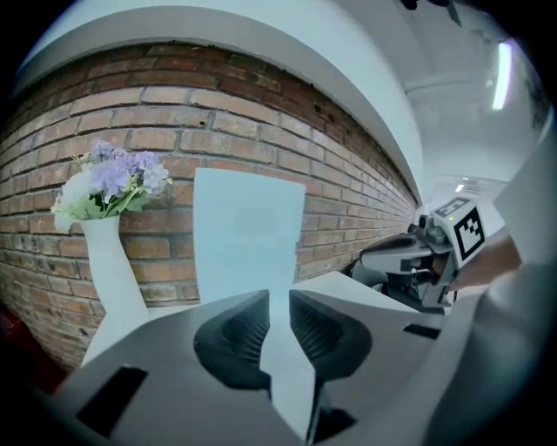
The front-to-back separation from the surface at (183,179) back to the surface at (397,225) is 87.3 cm.
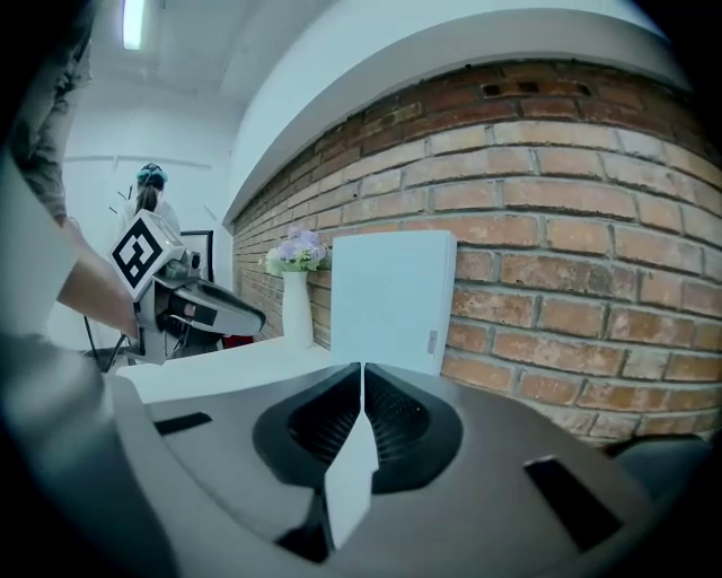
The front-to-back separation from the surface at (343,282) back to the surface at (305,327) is 15.3 cm.
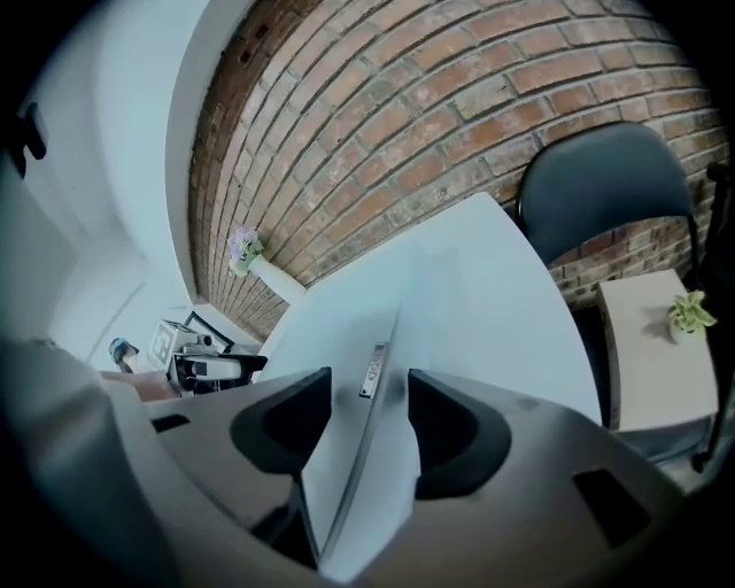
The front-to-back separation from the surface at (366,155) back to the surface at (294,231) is 21.1 cm.
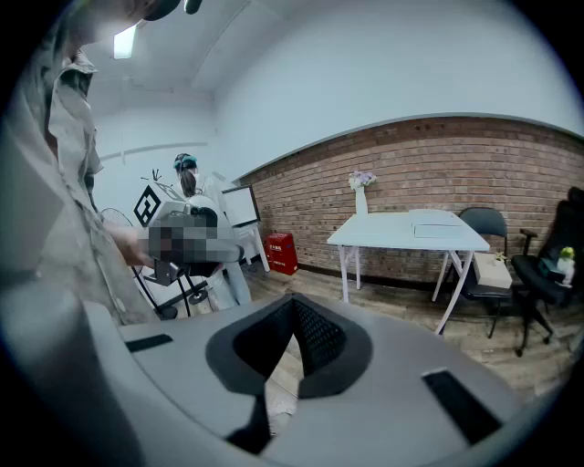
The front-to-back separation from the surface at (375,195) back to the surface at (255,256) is 134.0 cm.
